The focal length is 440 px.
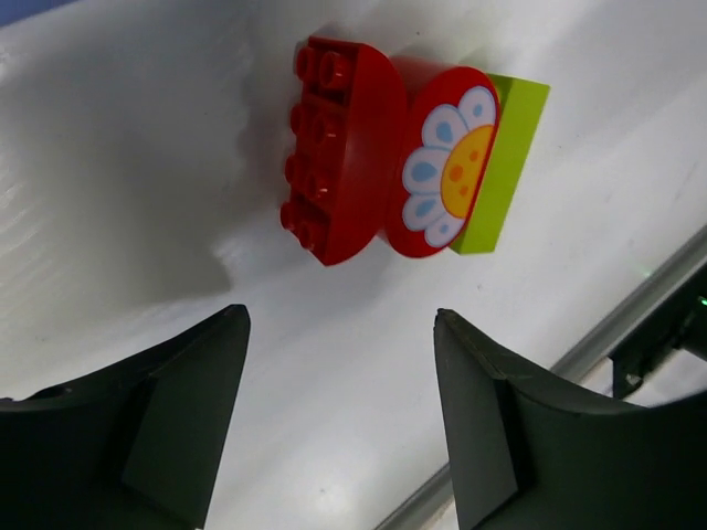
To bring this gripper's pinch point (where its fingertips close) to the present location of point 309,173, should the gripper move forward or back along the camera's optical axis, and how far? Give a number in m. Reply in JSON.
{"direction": "back", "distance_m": 0.021}

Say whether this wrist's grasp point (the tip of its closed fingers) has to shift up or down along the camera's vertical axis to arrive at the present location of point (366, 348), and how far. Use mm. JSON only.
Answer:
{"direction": "down", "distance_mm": 22}

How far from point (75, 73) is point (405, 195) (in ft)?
0.313

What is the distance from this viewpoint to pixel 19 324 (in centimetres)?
12.8

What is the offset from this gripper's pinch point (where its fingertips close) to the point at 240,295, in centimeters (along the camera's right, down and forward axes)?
(-3.6, -0.7, 1.2)

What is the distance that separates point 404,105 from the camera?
0.123 m

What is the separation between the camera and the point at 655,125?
0.244 m

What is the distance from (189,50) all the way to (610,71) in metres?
0.191

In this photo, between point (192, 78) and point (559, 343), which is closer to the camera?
point (192, 78)

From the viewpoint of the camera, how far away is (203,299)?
15.5 centimetres

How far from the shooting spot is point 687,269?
357 millimetres

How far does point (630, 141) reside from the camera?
0.240 m

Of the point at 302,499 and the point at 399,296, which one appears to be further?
the point at 302,499

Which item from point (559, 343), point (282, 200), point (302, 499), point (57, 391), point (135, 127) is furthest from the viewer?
point (559, 343)

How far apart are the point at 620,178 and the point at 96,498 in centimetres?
28.4

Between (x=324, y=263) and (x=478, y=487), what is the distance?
75 millimetres

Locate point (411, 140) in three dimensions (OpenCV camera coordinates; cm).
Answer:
(1.7, -3.8, 12.9)

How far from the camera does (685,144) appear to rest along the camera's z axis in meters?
0.270

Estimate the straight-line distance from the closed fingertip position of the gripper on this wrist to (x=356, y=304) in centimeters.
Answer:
4.5

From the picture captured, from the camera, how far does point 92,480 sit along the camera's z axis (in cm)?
6.5

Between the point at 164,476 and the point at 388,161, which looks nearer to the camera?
the point at 164,476

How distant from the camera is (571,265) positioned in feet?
0.887

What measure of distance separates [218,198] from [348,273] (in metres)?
0.065

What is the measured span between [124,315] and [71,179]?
0.047 metres

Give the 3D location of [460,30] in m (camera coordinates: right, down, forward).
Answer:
(0.038, -0.086, 0.155)

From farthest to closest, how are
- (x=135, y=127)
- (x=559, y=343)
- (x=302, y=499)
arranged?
(x=559, y=343) → (x=302, y=499) → (x=135, y=127)

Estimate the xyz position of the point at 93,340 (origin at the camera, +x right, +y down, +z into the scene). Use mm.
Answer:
(-86, 24, 142)
